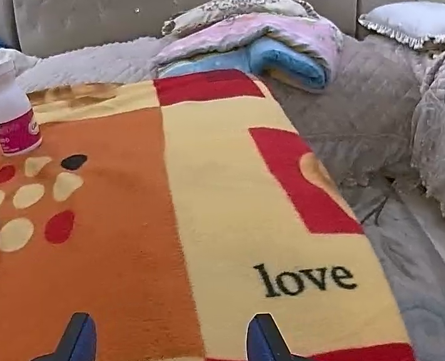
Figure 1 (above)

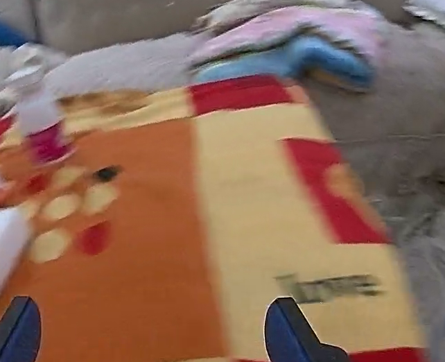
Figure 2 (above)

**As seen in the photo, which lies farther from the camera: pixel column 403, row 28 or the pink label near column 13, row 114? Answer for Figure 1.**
Pixel column 403, row 28 sits farther back.

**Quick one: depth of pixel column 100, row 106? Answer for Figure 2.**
58.2 centimetres, roughly.

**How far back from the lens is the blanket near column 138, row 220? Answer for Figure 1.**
25.7 centimetres from the camera.

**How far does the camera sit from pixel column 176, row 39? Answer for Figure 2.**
Estimated at 141.7 centimetres.

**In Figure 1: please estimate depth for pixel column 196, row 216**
Around 25.9 centimetres.

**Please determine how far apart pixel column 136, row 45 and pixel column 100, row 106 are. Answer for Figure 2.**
The distance is about 94.6 centimetres.

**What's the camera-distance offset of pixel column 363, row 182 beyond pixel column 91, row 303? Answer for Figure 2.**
Looks like 88.3 centimetres.

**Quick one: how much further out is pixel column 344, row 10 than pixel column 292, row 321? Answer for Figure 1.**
Close to 132.0 centimetres.

